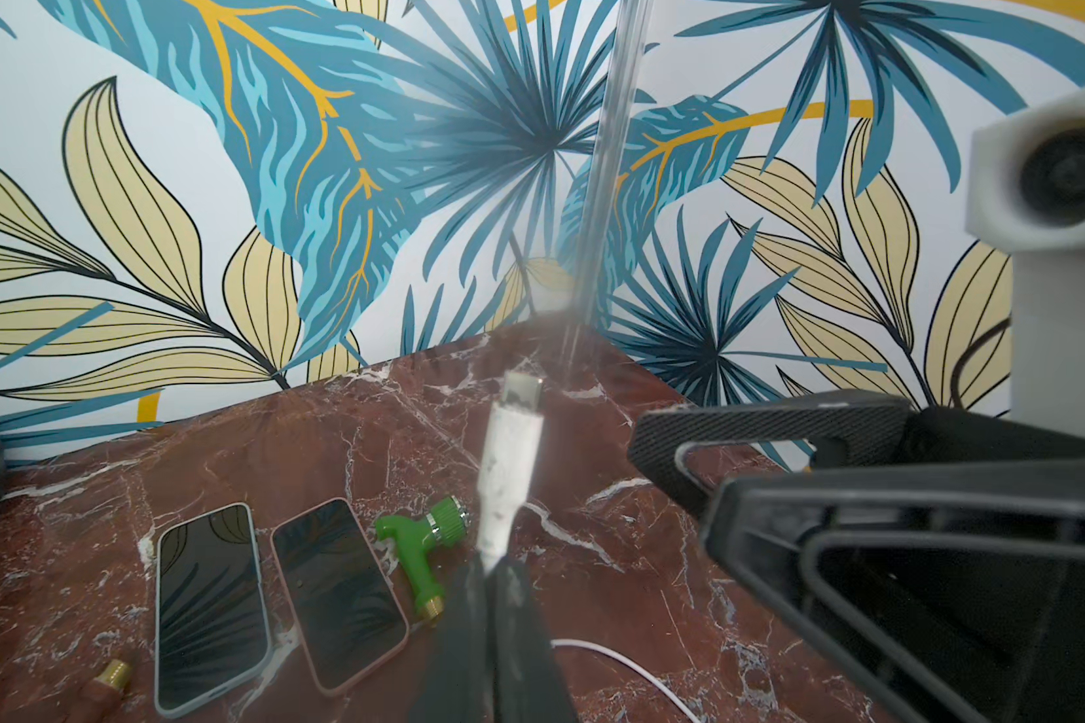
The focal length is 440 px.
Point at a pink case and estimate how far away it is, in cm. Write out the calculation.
Pixel: (336, 589)
Opposite edges: (300, 514), (368, 670)
Apparent size = sqrt((368 - 300)^2 + (670 - 514)^2) = 170 px
Actual size: about 14.4 cm
Distance from the camera = focal length * actual size / apparent size = 440 * 14.4 / 170 = 37.3 cm
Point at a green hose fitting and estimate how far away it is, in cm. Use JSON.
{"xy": [423, 542], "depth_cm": 39.9}
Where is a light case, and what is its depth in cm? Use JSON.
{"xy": [210, 599], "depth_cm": 35.7}
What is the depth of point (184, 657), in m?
0.324
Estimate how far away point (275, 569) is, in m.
0.392
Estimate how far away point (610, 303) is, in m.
0.819
